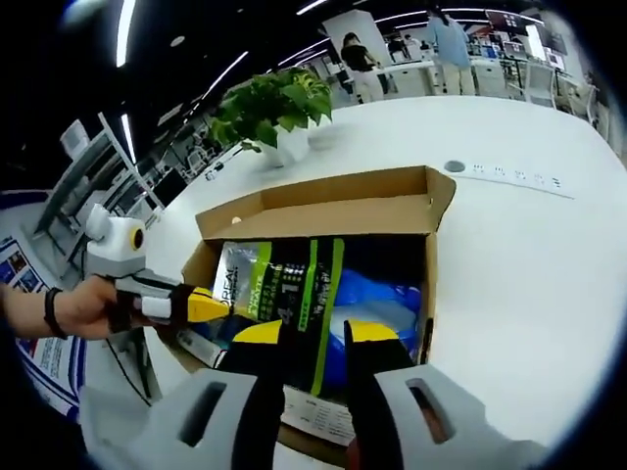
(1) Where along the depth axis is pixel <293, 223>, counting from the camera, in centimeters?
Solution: 22.8
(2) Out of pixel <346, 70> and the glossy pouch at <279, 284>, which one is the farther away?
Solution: pixel <346, 70>
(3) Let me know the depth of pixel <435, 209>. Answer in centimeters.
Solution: 15.2
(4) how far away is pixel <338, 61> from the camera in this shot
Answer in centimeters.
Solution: 399.7
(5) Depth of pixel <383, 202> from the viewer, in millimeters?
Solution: 251
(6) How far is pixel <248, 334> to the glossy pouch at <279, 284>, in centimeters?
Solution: 7.6
